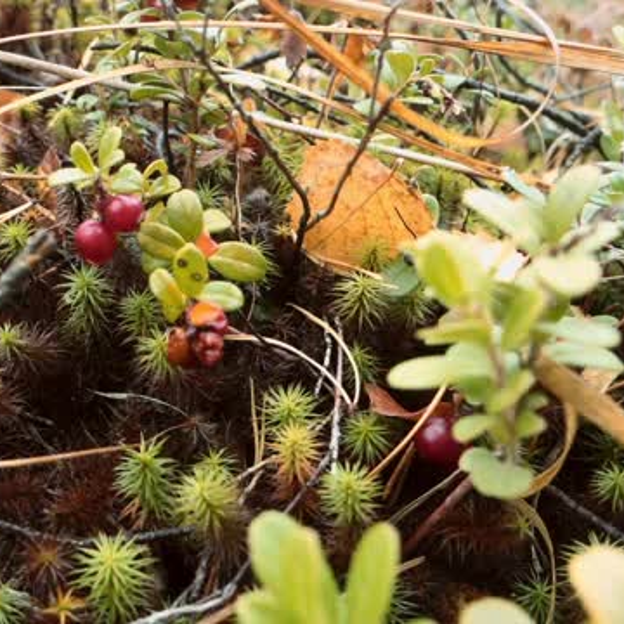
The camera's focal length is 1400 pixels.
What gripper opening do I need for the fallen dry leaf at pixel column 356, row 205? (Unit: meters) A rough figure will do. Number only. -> 0.04
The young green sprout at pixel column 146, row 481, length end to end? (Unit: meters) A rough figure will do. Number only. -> 0.02
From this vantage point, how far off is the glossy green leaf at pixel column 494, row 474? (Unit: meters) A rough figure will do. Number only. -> 0.28
